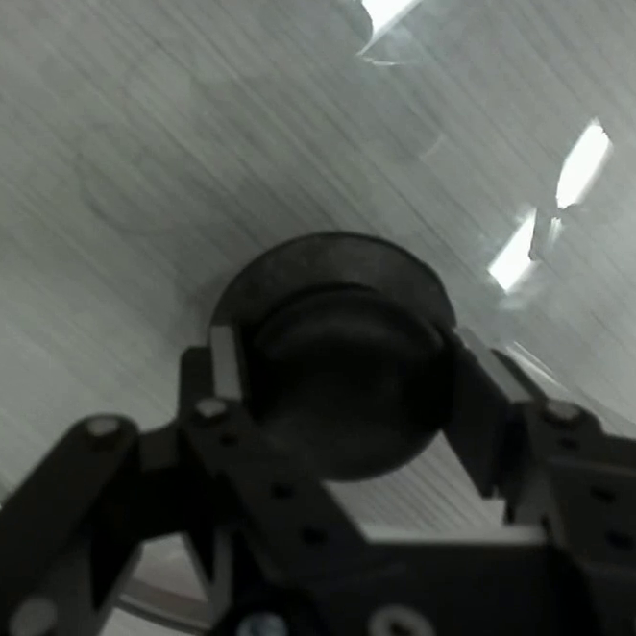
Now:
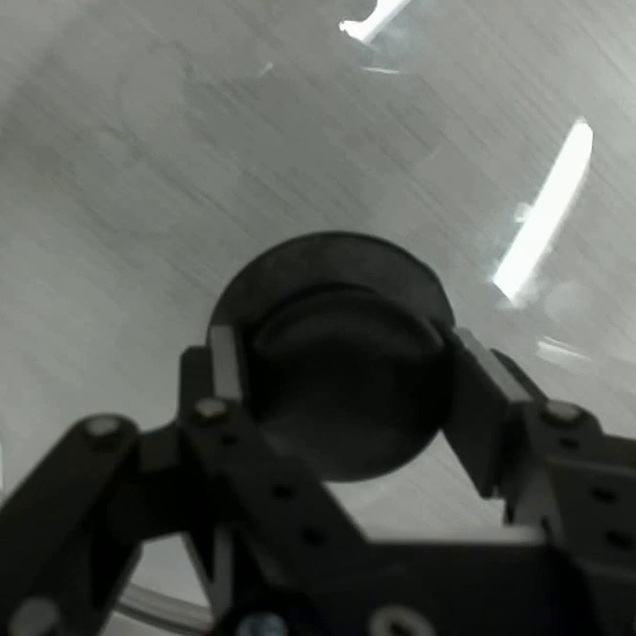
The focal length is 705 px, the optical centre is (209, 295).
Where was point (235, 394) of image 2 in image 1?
on the gripper
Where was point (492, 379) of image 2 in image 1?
on the gripper
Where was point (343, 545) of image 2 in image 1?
on the gripper
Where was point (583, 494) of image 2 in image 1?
on the gripper
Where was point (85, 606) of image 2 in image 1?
on the gripper
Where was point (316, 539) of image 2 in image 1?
on the gripper
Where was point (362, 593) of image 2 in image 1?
on the gripper
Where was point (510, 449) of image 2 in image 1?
on the gripper
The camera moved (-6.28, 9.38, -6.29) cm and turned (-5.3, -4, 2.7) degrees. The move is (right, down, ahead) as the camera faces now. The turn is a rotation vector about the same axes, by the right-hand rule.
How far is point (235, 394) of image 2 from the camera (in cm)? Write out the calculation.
Match in image 1: it moves with the camera, so can't triangulate
Depth by eye ≈ 13.2 cm
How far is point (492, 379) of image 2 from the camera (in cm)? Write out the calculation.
Match in image 1: it moves with the camera, so can't triangulate
Depth by eye ≈ 14.0 cm
